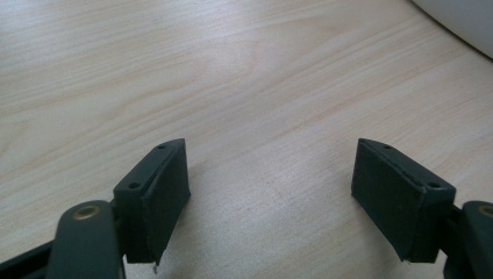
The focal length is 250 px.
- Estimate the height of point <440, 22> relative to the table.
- Roughly 0.0 inches
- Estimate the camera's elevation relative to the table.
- Roughly 4.1 inches
